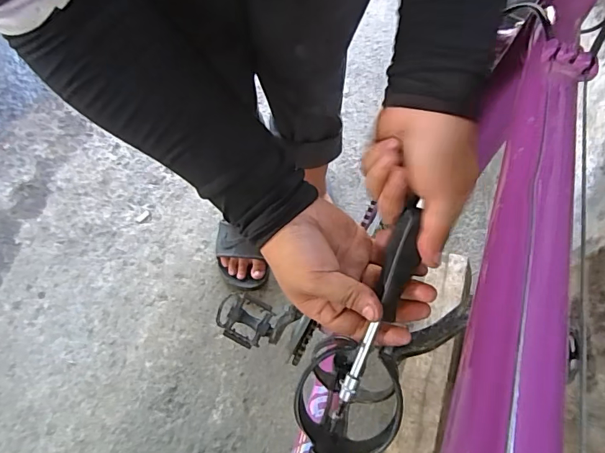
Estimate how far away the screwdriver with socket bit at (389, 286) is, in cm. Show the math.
Edge pixels: (415, 196), (349, 402)
Physical size ≈ 15.9 cm
Size in the image = sqrt((415 - 349)^2 + (402 - 196)^2) = 216 px
Focal length ≈ 440 px
Depth = focal length * physical size / size in the image = 440 * 15.9 / 216 = 32.4 cm
